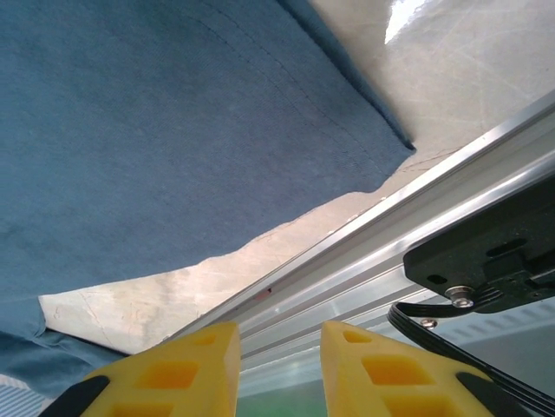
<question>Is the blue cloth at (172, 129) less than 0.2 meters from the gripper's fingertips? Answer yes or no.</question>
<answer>yes</answer>
